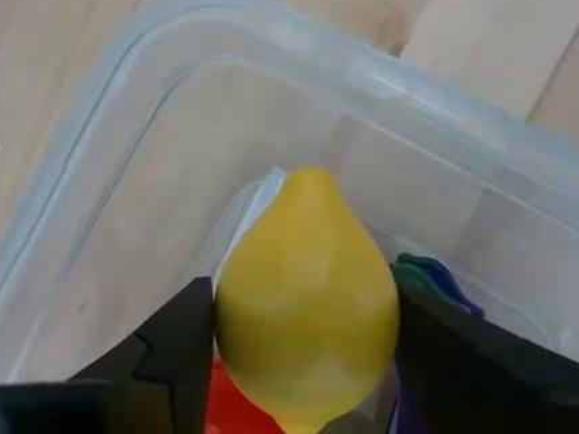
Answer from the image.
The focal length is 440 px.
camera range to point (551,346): 0.145 meters
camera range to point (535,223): 0.146 meters
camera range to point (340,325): 0.089 meters
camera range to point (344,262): 0.091 meters
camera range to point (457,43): 0.148 meters
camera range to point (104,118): 0.158 meters
